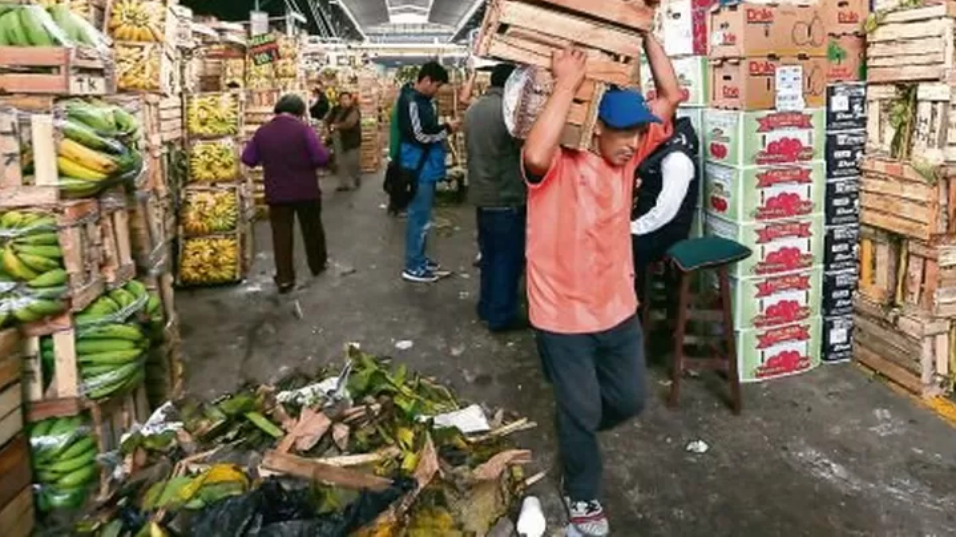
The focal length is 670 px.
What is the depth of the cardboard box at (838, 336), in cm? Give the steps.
Edges: (838, 315), (836, 363)
Real size ~ 37.7 cm
Apparent size = sqrt((838 - 836)**2 + (363 - 315)**2) = 48 px
Distance from the camera = focal length * real size / apparent size = 670 * 37.7 / 48 = 526.2 cm
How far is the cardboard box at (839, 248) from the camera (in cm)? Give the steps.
Edges: (841, 224), (841, 269)
Real size ~ 34.3 cm
Apparent size = 269 - 224 = 45 px
Distance from the camera = focal length * real size / apparent size = 670 * 34.3 / 45 = 510.7 cm
